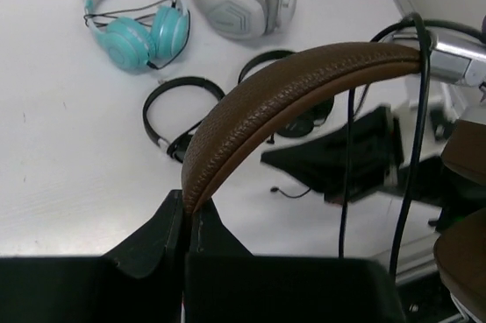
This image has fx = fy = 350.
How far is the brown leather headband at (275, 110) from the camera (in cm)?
11.5
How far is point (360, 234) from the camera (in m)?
0.582
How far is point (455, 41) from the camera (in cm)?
11.1
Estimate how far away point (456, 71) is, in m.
0.114
